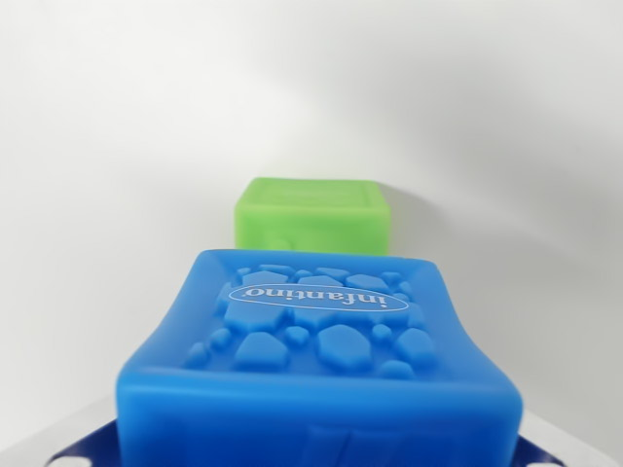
The range from the camera to the spot at pixel <51, 154> is 0.21 m.
The 3D distance between the spot at pixel <506, 202> and the spot at pixel <574, 295> comes to 0.06 m.
The spot at pixel <574, 295> appears at a camera distance of 0.23 m.
Judging by eye, the spot at pixel <506, 202> is 0.22 m from the camera.
Measured from the camera, the spot at pixel <446, 241> is 0.22 m away.
In the real scene, the spot at pixel <51, 154> and the spot at pixel <91, 360> are separated by 0.10 m, point to point.
